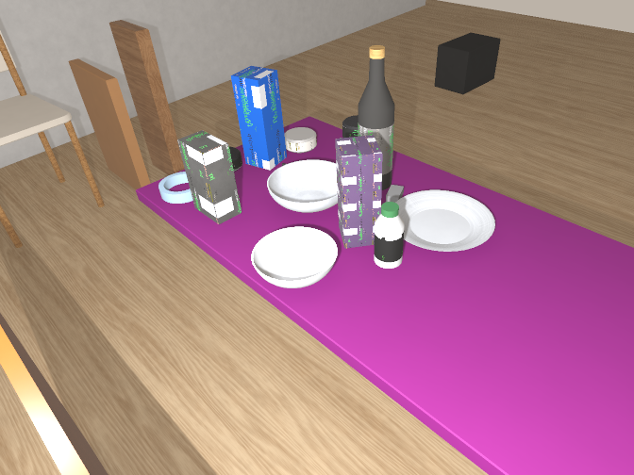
As seen in the photo, which lies farther from the camera: the bowl located at (294, 256) or the can located at (300, 139)?

the can

Looking at this photo, what's the depth of the bottle located at (378, 112) in metres?

0.956 metres

Does the camera see point (325, 197) from a shorter distance than point (104, 317)? Write 1 for yes and 0 for no.

1

Along the viewing direction, how far away is point (361, 147) in metres?

0.820 metres

Looking at this photo, is point (361, 207) or point (177, 306) farther from where the picture was taken?

point (177, 306)

